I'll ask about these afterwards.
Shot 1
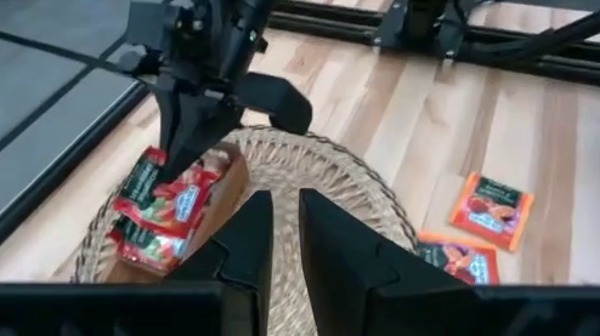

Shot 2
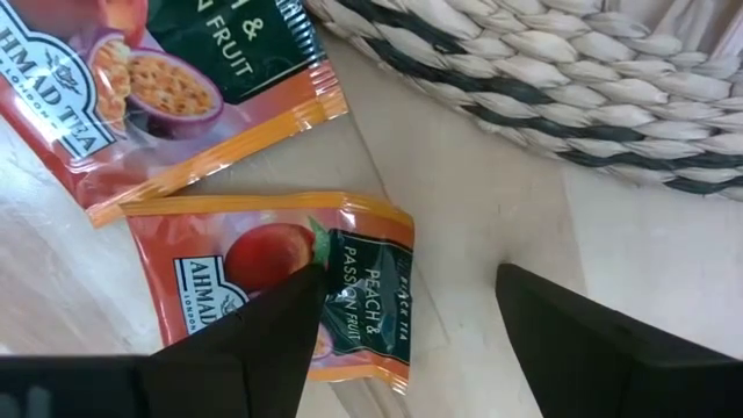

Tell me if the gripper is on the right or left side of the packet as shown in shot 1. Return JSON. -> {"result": "left"}
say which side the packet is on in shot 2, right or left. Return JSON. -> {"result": "left"}
